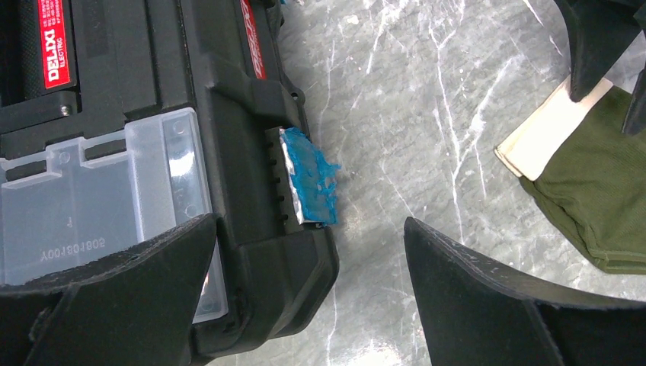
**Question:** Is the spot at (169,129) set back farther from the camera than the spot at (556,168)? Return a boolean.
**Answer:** false

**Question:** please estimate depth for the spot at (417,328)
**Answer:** approximately 328 mm

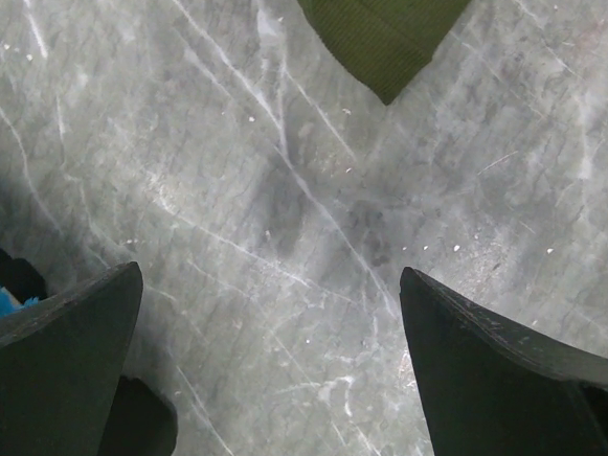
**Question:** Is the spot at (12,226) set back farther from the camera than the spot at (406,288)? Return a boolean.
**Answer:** true

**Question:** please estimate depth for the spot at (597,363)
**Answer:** approximately 77 mm

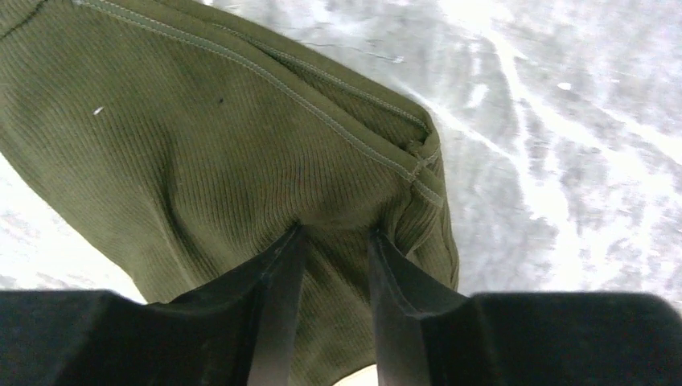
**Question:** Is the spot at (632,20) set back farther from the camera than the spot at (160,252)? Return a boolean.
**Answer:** false

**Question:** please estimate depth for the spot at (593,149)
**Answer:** approximately 128 mm

